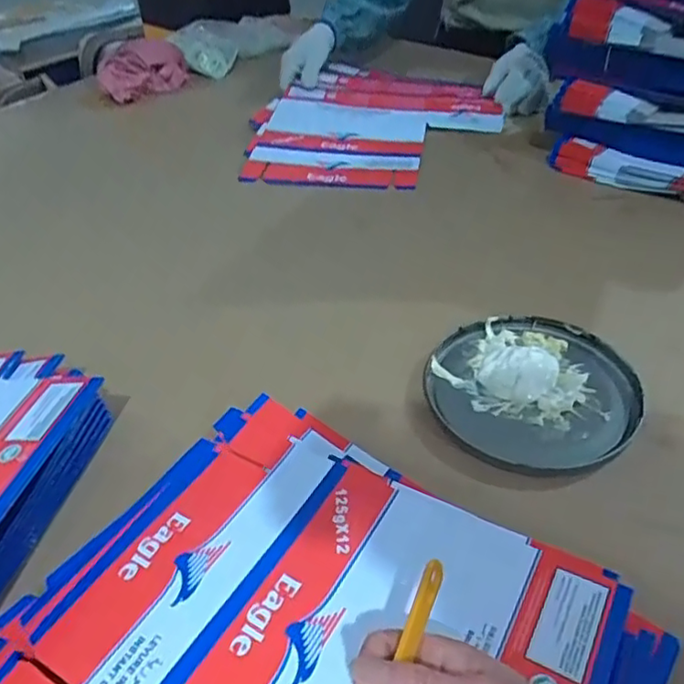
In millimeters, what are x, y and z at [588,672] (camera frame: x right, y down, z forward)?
(130, 175, 321)

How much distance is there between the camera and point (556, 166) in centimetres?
76.7

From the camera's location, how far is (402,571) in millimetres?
379

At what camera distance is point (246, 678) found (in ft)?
1.090

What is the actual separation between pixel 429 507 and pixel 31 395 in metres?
0.296

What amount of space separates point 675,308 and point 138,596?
519 mm

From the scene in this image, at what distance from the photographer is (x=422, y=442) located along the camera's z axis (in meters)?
0.470

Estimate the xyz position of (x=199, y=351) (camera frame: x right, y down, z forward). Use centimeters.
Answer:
(-12.6, 0.9, 54.1)

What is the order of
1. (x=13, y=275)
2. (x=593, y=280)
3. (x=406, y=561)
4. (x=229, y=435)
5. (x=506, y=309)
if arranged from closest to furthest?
(x=406, y=561)
(x=229, y=435)
(x=13, y=275)
(x=593, y=280)
(x=506, y=309)

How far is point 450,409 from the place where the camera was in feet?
1.611

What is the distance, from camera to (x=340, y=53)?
3.167 feet

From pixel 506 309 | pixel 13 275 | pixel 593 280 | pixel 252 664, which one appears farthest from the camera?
pixel 506 309

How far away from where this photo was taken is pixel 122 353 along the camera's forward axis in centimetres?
55.0

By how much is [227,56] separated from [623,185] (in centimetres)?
68.5

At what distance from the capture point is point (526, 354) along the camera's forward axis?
1.699 feet

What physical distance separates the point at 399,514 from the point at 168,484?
16.7 cm

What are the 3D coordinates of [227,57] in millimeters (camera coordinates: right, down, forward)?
(-197, -490, 1046)

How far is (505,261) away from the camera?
0.972 meters

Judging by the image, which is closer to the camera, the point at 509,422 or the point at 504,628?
the point at 504,628

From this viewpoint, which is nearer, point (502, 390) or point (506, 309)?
point (502, 390)

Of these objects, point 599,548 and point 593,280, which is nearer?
point 599,548

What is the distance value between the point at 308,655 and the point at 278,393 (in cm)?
22.5

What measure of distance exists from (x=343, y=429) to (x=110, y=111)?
72.8 centimetres
